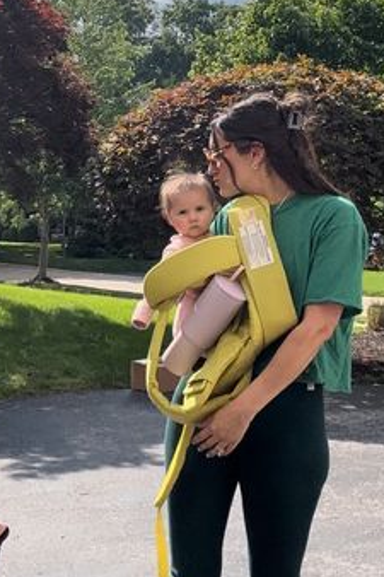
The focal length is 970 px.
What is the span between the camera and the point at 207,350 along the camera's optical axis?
250 centimetres

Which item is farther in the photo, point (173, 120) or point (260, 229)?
point (173, 120)

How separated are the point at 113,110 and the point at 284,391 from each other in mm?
26860

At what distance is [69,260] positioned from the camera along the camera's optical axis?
1302 inches

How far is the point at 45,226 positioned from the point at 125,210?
1419cm

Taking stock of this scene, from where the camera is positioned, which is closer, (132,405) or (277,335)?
(277,335)

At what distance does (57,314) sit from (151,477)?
7.57 meters

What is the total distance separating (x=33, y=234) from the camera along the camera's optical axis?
44211 millimetres

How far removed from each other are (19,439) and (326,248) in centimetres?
545

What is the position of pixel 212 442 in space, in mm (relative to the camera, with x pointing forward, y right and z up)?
(2411, 50, -384)

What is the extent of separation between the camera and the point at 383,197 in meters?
11.9

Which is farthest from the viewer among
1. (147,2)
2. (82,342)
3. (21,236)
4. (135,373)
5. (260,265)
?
(147,2)

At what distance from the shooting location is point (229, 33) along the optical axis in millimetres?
17999

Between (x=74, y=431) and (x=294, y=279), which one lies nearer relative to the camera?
(x=294, y=279)

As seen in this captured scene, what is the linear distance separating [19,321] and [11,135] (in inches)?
133

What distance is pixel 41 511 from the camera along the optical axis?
5.55 metres

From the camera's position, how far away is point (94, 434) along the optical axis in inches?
306

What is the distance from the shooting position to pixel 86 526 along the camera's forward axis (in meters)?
5.29

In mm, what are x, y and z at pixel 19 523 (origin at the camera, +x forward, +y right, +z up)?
(5316, -958, -1307)

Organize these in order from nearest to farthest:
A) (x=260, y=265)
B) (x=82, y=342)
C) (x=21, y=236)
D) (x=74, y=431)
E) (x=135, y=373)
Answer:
(x=260, y=265) → (x=74, y=431) → (x=135, y=373) → (x=82, y=342) → (x=21, y=236)

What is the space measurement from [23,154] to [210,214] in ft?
41.2

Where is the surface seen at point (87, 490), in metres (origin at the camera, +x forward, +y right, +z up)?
(6.07, -0.66, -1.28)

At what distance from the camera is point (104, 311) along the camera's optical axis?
14659 millimetres
